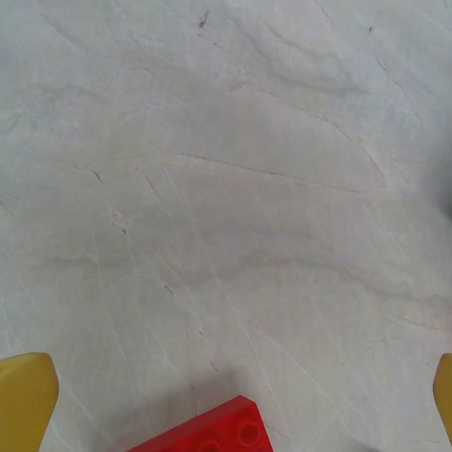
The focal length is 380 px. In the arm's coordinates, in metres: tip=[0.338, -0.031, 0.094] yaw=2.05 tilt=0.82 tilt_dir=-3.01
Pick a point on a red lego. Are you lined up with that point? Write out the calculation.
Red lego: at (230, 433)
Where the gripper would land, going straight down: (184, 365)
Offset right in the image ≈ 0.013 m
Offset up in the image ≈ -0.024 m
Image right, in the arm's axes = (cos(yaw), sin(yaw)) = (cos(2.05), sin(2.05)) = (-0.461, 0.887)
Image up, in the arm's axes = (-sin(yaw), cos(yaw)) = (-0.887, -0.461)
Move = offset right · image right + offset up · image up = 0.013 · (-0.461, 0.887) + (-0.024) · (-0.887, -0.461) = (0.015, 0.023) m
Target = tip + move = (0.338, -0.031) + (0.015, 0.023) = (0.353, -0.008) m
Length of the move = √(0.015² + 0.023²) = 0.027 m
Lined up (within 0.02 m)? 0.027 ≥ 0.02, so no
